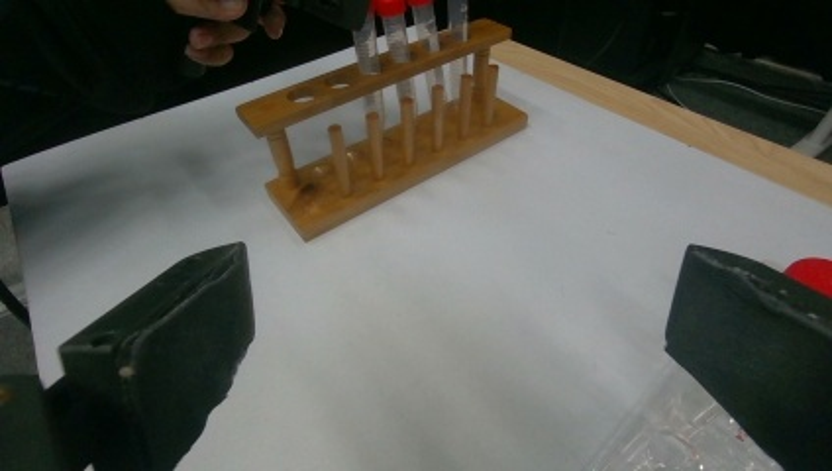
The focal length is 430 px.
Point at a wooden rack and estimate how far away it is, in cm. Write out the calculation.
Position in the image: (324, 191)
Opposite edges: (278, 170), (494, 87)
Size in pixels = √((494 - 278)² + (170 - 87)²) = 231 px
Real size ≈ 19.3 cm
Distance from the camera = focal length × real size / size in pixels = 430 × 19.3 / 231 = 35.9 cm
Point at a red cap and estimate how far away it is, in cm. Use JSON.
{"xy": [809, 269], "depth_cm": 12.7}
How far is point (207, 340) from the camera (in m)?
0.070
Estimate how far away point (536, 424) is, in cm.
22.1
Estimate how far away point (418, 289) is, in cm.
28.5
